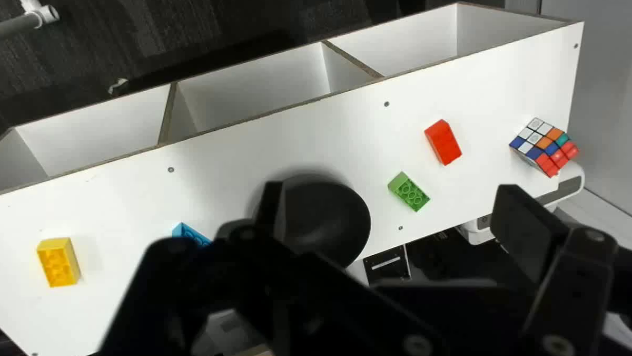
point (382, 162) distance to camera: 580 millimetres
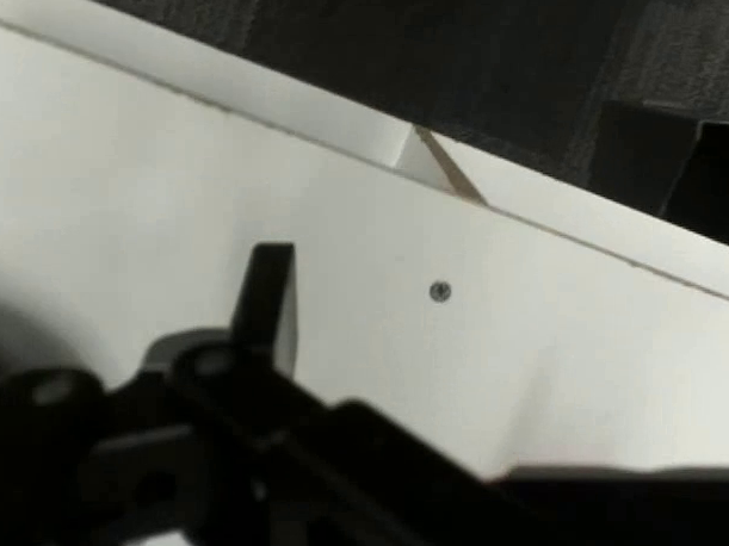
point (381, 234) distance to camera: 318 millimetres
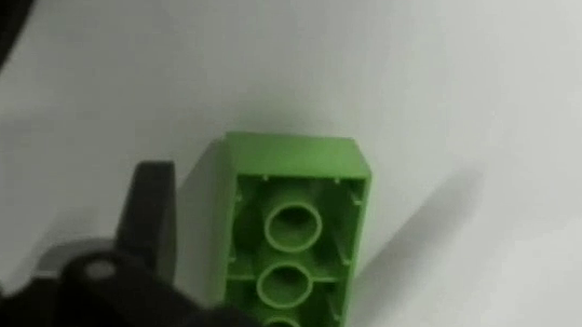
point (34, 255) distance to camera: 218 millimetres
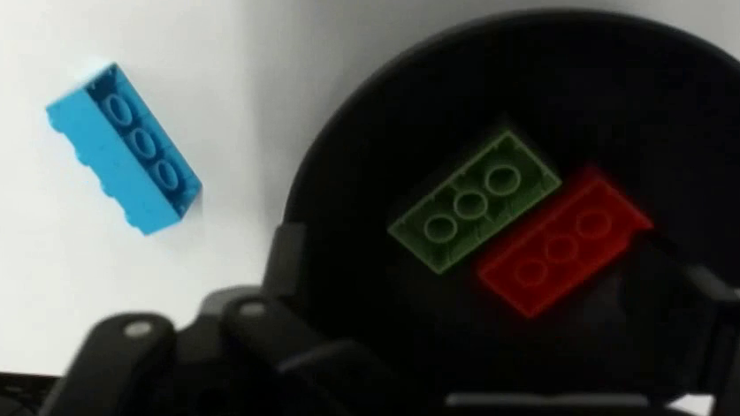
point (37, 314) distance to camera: 326 millimetres
